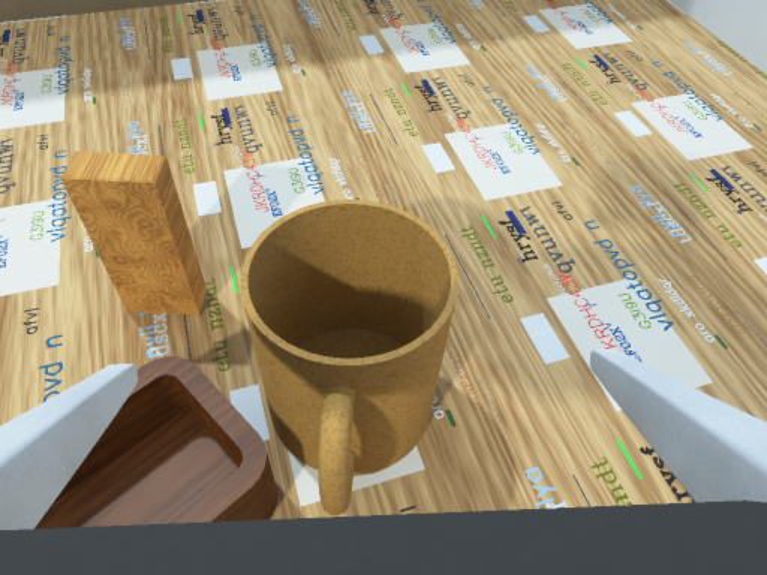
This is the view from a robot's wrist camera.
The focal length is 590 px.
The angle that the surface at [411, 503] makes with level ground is 0°.
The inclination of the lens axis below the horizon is 51°.
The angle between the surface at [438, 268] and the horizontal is 90°.
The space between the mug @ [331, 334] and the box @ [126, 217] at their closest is 53 mm.
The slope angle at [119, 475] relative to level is 0°.
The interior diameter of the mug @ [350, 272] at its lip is 71 mm.
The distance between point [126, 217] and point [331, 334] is 107 mm.
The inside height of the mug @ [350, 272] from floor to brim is 83 mm.
